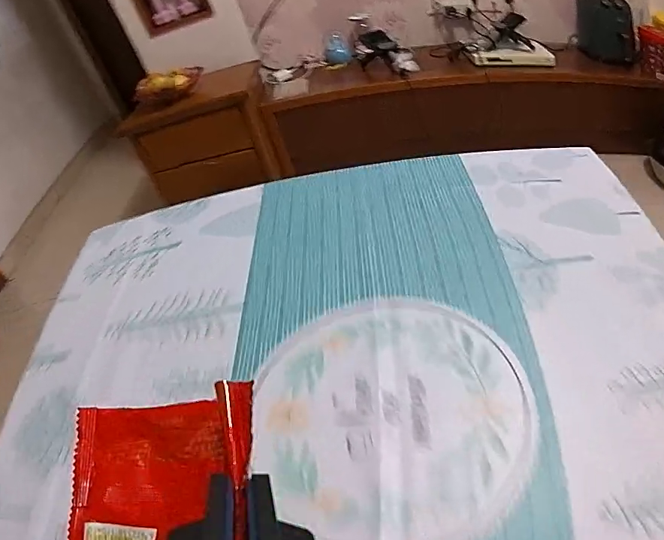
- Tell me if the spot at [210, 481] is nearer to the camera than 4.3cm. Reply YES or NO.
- NO
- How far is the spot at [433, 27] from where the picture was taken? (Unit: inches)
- I'd say 67.6in.
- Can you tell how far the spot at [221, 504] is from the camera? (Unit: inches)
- It's roughly 3.7in from the lens.
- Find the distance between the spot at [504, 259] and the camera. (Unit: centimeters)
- I'd estimate 37.8cm.
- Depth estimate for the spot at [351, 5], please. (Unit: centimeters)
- 166.9cm from the camera.
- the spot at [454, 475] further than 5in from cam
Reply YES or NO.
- YES
